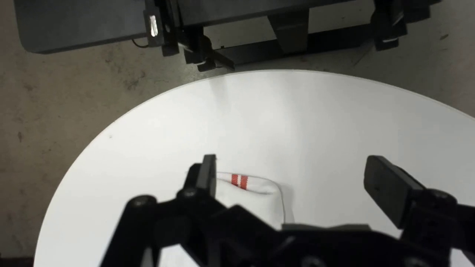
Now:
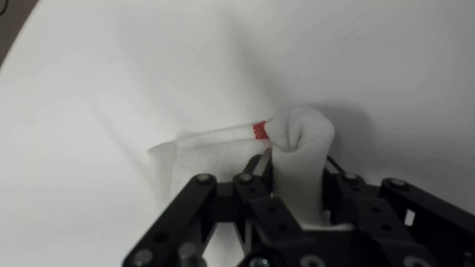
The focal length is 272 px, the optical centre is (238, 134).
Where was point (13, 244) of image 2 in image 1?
[94, 184]
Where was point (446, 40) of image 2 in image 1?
[317, 175]
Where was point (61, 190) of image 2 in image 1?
[133, 169]
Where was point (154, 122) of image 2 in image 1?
[192, 158]
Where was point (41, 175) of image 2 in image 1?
[127, 158]
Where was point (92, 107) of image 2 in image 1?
[167, 140]
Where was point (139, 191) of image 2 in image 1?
[171, 184]
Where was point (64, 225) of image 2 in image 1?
[126, 185]
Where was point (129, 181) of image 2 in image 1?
[168, 178]
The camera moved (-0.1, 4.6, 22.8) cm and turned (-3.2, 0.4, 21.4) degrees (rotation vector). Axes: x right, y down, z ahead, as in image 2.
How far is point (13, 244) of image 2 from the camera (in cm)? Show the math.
In image 1: (94, 184)
Lens distortion: small
With the camera's turn undone = (94, 184) rotated by (3.2, -0.4, -21.4) degrees = (119, 218)
Disparity in x = 119 − 13 = 106 px
Pixels from centre = 119 − 238 = -119 px
Depth = (focal length × move right − pixels from centre × move ahead) ÷ disparity = (272 × (-0.1) − (-119) × 22.8) ÷ 106 = (-27.2 − (-2713.2)) ÷ 106 = 2686 ÷ 106 = 25.3 cm
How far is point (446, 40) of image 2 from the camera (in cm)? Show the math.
In image 1: (317, 175)
Lens distortion: small
With the camera's turn undone = (317, 175) rotated by (3.2, -0.4, -21.4) degrees = (321, 129)
Disparity in x = 321 − 446 = -125 px
Pixels from centre = 321 − 238 = 83 px
Depth = (focal length × move right − pixels from centre × move ahead) ÷ disparity = (272 × (-0.1) − 83 × 22.8) ÷ (-125) = (-27.2 − 1892.4) ÷ (-125) = -1919.6 ÷ (-125) = 15.4 cm
